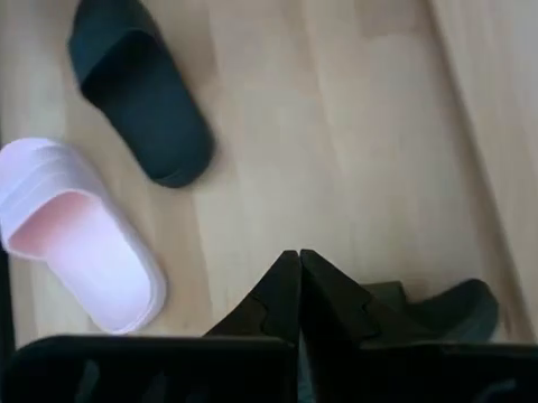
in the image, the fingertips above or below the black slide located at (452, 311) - above
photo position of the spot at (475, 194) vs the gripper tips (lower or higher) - higher
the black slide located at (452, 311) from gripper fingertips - 7 inches
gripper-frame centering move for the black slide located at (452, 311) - right by 4 inches, down by 4 inches
